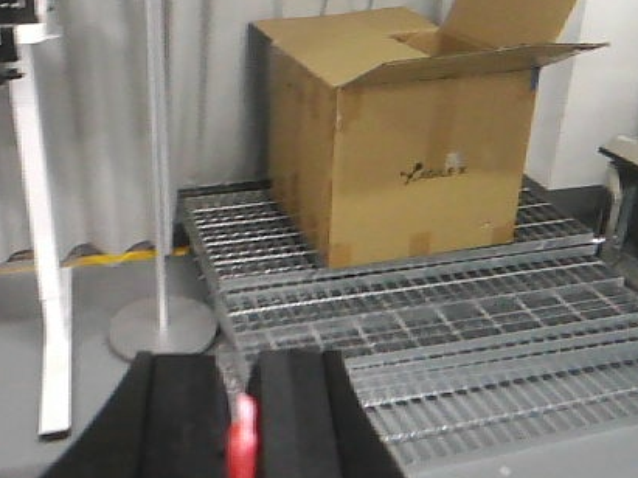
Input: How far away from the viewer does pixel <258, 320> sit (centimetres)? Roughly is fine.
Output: 171 centimetres.
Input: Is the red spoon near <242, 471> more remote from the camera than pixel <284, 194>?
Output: No.
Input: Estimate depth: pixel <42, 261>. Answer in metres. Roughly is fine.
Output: 1.66 metres.
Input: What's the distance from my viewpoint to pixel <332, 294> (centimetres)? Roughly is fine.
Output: 180 centimetres.
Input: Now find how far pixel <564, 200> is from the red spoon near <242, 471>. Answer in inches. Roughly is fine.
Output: 102 inches.
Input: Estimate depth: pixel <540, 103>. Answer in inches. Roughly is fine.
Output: 98 inches.
